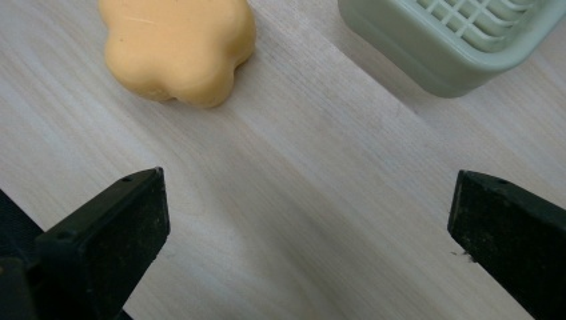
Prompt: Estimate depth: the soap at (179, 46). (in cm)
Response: 11.3 centimeters.

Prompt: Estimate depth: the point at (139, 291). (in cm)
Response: 14.1 centimeters.

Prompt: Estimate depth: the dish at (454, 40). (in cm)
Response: 11.6 centimeters.

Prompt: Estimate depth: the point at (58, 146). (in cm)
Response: 14.6 centimeters.

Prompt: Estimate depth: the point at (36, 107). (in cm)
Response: 14.8 centimeters.

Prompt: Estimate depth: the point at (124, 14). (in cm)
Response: 11.3 centimeters.

